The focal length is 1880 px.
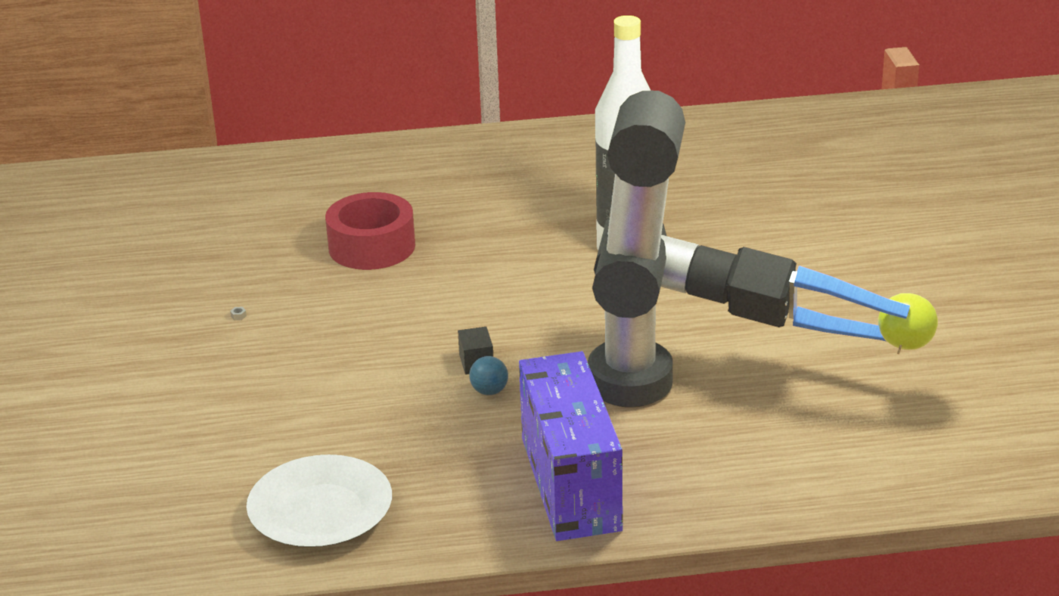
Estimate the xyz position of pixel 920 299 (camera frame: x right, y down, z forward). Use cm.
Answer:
(40.7, 0.2, 195.8)

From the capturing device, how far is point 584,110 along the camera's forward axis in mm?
4260

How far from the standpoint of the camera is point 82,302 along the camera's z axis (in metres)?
2.25

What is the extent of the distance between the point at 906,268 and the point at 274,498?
2.715 feet

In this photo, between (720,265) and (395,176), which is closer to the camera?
(720,265)

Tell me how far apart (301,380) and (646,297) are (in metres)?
0.41

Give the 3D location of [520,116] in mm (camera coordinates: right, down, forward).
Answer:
(-21, -411, 4247)

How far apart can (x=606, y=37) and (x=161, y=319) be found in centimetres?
254.0

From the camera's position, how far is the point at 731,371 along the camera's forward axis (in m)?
2.09

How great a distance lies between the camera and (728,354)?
2117 millimetres

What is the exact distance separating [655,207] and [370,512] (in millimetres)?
423

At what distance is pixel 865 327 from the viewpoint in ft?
6.61

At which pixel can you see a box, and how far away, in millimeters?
[571,446], 1813 millimeters

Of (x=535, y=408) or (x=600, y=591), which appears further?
(x=600, y=591)

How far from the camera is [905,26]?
458.5cm

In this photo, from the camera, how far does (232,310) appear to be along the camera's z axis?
2209 millimetres

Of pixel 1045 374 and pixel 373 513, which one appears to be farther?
pixel 1045 374

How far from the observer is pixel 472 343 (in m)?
2.09

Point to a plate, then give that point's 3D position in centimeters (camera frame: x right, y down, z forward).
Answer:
(319, 500), at (-21.3, 20.6, 191.2)
